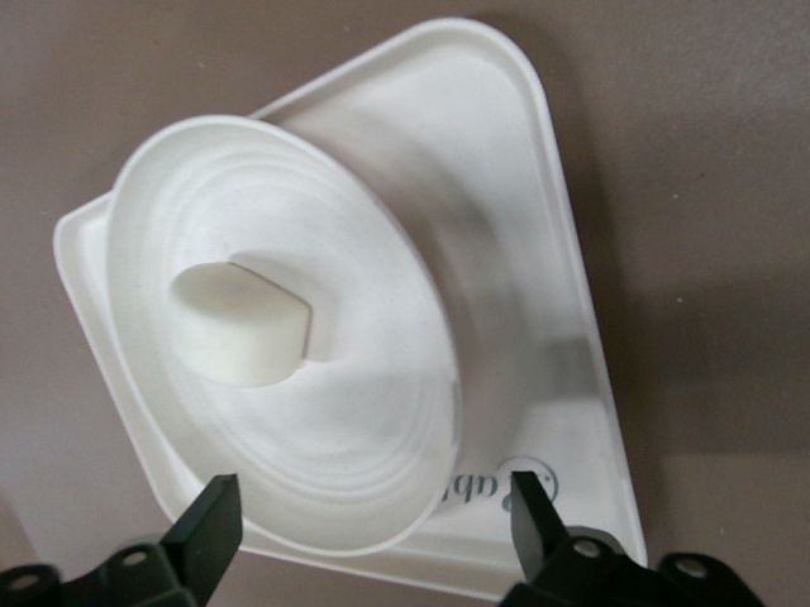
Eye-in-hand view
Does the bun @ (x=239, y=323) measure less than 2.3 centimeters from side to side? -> no
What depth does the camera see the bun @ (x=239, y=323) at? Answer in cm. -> 19.7 centimeters
